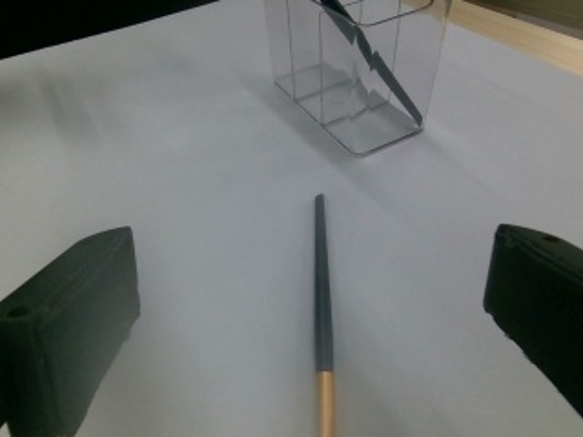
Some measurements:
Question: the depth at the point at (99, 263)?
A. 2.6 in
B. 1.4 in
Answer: A

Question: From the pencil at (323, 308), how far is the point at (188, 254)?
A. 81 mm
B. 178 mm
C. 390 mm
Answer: A

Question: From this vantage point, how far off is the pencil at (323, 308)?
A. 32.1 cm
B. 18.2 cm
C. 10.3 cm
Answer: B

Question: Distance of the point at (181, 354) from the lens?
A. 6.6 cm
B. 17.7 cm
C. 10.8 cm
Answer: B

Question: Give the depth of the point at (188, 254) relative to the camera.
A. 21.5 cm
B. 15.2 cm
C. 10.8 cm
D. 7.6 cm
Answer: A

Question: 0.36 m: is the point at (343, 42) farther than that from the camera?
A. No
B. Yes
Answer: A

